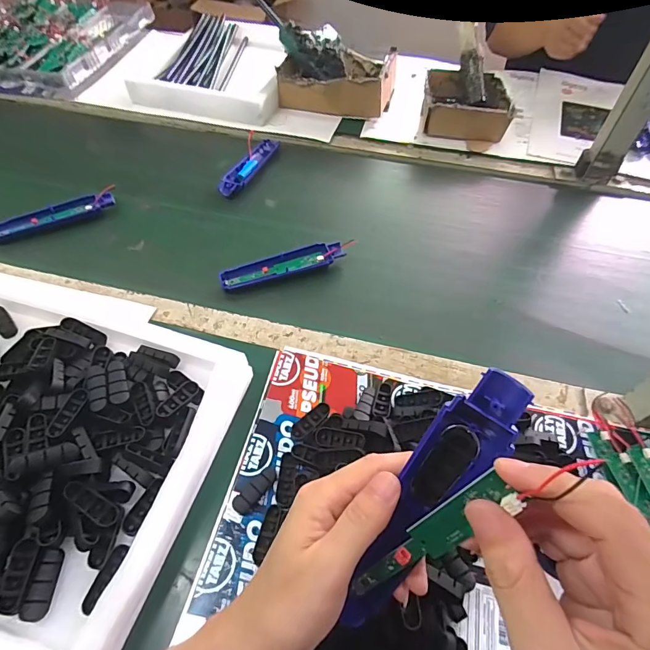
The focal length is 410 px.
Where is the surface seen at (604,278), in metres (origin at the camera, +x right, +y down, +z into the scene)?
(0.401, -0.067, 0.586)

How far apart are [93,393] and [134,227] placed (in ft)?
1.03

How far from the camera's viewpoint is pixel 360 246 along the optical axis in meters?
0.59

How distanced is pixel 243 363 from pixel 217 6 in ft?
8.18

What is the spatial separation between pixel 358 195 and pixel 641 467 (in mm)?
520

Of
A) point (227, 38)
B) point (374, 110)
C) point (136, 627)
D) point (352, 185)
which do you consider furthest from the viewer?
point (227, 38)

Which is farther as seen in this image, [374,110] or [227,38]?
[227,38]

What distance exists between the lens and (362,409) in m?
0.41

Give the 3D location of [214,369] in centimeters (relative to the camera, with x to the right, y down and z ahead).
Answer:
(-11.2, 4.5, 41.2)

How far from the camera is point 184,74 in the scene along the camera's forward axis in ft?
2.75

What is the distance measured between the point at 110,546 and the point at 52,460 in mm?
87

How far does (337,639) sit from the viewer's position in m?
0.30

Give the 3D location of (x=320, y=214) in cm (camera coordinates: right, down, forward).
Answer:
(-0.7, -17.5, 64.7)

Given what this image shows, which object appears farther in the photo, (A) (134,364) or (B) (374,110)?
(B) (374,110)

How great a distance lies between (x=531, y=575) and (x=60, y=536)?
1.127 ft

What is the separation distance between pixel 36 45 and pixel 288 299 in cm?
92.8

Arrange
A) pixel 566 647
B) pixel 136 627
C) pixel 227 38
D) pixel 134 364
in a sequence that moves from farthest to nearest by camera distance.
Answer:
1. pixel 227 38
2. pixel 134 364
3. pixel 136 627
4. pixel 566 647

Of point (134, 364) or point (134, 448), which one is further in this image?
point (134, 364)

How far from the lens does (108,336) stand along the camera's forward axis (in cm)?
45.1

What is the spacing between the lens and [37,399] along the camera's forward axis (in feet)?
1.23

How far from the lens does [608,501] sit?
0.15 meters

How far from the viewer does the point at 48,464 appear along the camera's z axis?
343 millimetres

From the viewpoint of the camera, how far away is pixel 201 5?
218.8 centimetres
